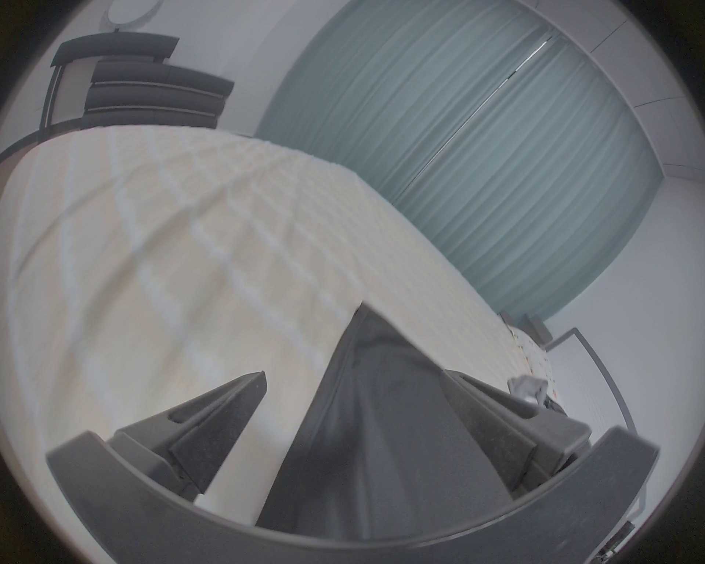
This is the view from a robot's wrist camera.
Of the spot at (232, 289) and the spot at (409, 244), the one sitting further away is the spot at (409, 244).
The spot at (466, 170) sits 111.5 centimeters from the camera.
The distance from the camera to the spot at (515, 273) is 123.6 centimeters.
Seen from the camera, the spot at (288, 117) lies further off than the spot at (361, 237) by about 95.6 centimeters.
Looking through the camera, the spot at (308, 300) is about 21.9 centimeters away.
